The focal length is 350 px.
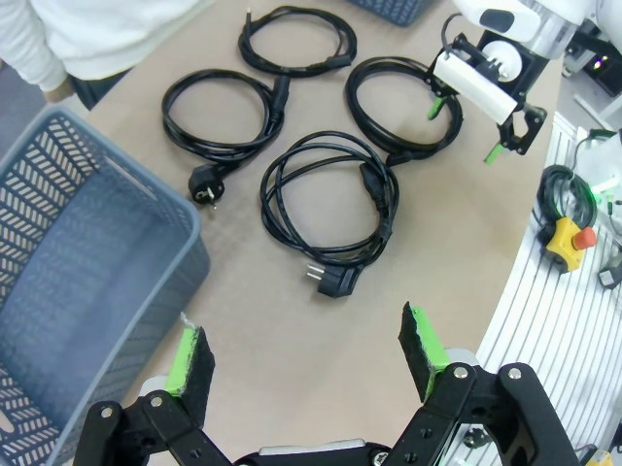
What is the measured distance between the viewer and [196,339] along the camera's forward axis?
125 mm

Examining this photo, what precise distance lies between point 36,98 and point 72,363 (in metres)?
1.580

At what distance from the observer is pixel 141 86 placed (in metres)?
0.423

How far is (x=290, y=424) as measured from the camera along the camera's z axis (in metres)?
0.333

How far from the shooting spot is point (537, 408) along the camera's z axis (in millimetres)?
75

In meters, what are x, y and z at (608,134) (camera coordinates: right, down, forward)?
(0.732, -0.257, 0.620)

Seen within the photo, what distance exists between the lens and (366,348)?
365 mm

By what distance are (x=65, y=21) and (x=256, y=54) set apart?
29.1 cm

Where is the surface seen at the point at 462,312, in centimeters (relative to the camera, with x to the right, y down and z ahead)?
(17.7, 8.8, 38.8)

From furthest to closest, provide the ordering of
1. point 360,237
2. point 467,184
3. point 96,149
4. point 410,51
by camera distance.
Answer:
point 410,51, point 467,184, point 360,237, point 96,149

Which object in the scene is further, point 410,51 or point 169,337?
point 410,51

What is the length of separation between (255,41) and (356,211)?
0.301m

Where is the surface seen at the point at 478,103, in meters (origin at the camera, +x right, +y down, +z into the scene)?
(0.140, -0.114, 0.260)

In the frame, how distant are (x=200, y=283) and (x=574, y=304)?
2.253 ft

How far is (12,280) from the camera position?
0.317m

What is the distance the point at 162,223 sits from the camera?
0.372m

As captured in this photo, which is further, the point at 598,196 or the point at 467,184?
the point at 598,196

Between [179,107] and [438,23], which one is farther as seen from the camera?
[438,23]

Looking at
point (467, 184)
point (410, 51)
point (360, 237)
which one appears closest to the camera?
point (360, 237)

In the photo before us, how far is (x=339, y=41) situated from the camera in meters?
0.468

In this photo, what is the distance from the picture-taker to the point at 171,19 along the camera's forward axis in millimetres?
434

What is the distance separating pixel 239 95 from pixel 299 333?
30.9 centimetres

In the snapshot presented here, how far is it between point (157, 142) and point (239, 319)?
0.793 ft
